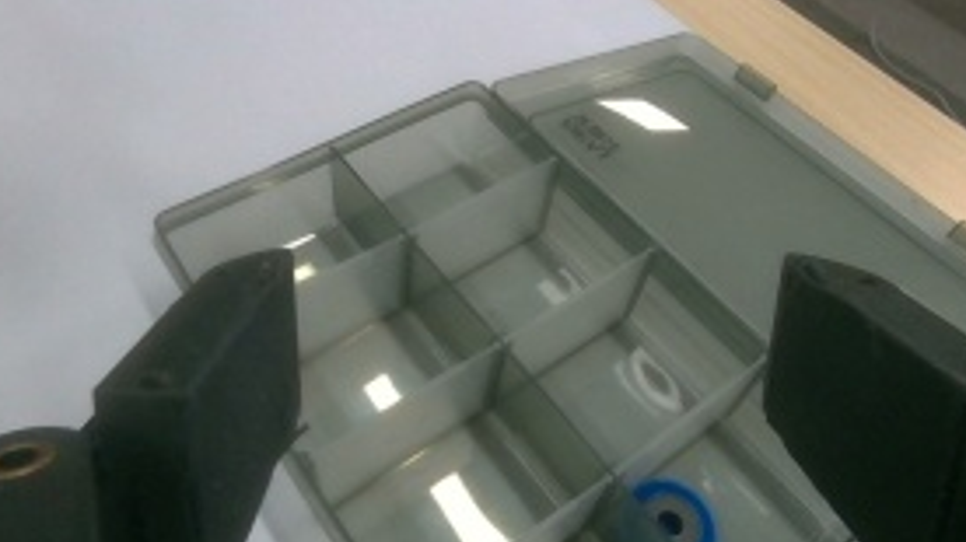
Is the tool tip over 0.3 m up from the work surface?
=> No
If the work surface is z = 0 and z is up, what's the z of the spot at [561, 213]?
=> ~0.017 m
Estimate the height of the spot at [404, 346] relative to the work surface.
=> ~0.000 m
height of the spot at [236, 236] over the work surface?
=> ~0.023 m
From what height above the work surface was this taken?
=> ~0.230 m
